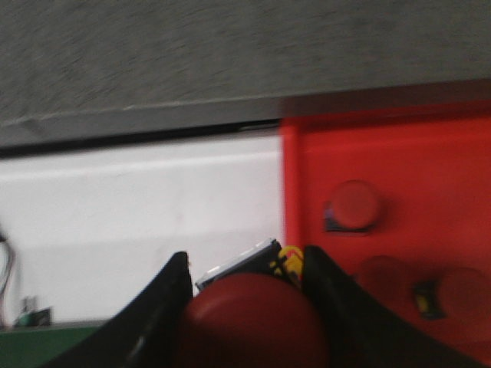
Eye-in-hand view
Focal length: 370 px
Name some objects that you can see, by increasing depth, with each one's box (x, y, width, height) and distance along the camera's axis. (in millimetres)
1. small green metal part: [0, 326, 97, 42]; 285 mm
2. red plastic bin: [281, 101, 210, 263]; 350 mm

